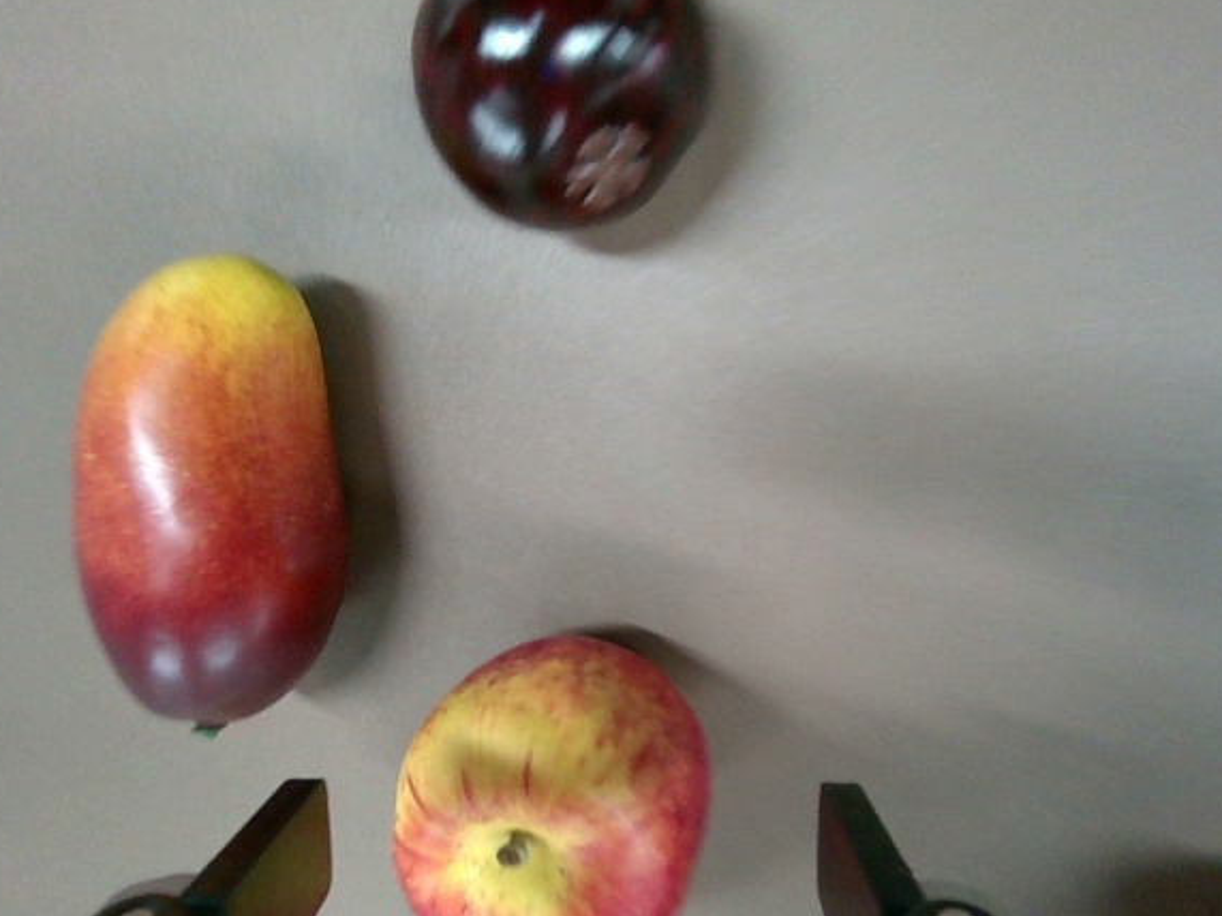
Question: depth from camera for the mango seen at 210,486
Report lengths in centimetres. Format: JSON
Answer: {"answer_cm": 18.9}

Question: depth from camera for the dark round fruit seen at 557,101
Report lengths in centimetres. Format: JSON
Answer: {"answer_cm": 15.5}

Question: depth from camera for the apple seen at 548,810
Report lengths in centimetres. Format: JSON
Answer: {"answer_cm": 16.7}

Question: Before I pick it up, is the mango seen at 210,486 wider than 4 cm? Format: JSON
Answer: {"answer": true}

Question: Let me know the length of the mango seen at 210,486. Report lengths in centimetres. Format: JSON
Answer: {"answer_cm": 11.3}

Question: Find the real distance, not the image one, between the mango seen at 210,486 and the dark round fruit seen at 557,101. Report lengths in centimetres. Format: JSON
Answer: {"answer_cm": 11.4}

